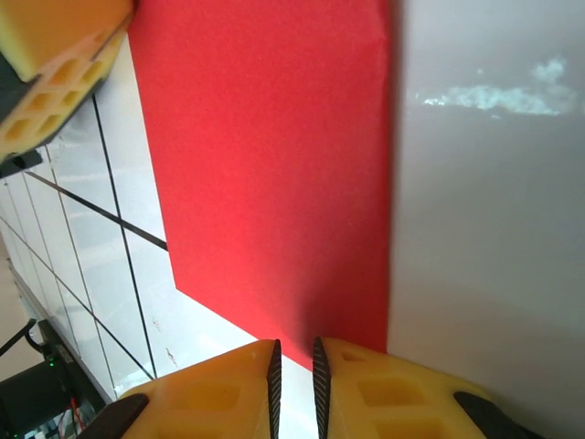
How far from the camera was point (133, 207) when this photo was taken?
0.15 metres

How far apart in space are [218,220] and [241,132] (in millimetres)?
31

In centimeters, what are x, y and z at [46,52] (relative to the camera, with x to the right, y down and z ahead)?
(-5.8, -4.0, 8.5)

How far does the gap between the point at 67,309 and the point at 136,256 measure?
0.24 m

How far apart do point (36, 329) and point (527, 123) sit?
1.935 ft

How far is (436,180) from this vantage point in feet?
0.20

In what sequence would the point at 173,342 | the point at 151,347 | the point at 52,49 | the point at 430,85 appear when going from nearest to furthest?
the point at 430,85, the point at 52,49, the point at 173,342, the point at 151,347

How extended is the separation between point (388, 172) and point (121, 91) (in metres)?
0.11

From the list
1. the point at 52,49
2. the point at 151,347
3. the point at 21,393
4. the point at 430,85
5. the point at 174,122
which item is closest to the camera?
the point at 430,85

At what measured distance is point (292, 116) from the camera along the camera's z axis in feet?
0.26

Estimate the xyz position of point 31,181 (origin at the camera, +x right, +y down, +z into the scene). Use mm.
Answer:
(-207, -33, 284)

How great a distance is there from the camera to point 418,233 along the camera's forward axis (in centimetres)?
6.5

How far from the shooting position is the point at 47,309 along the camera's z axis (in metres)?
0.45

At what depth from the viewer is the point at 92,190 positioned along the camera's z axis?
185 millimetres

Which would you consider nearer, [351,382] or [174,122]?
[351,382]

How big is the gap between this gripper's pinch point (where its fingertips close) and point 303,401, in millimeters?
24

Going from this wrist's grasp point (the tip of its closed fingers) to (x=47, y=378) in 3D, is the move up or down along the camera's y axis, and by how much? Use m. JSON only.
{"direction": "down", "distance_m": 0.134}

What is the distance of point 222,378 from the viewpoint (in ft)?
0.23

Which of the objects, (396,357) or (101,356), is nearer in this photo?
(396,357)

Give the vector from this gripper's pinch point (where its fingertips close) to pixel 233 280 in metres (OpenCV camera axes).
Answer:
(-0.021, -0.016, 0.022)

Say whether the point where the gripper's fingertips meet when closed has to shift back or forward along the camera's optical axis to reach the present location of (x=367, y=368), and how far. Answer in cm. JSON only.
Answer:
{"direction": "back", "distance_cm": 2.1}

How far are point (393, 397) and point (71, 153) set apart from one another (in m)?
0.20

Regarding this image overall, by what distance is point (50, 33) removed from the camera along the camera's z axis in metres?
0.09

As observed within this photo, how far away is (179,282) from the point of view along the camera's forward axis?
141 mm

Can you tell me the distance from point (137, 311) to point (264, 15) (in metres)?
0.17

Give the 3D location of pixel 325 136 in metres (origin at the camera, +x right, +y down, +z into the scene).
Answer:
(0.007, -0.018, 0.073)
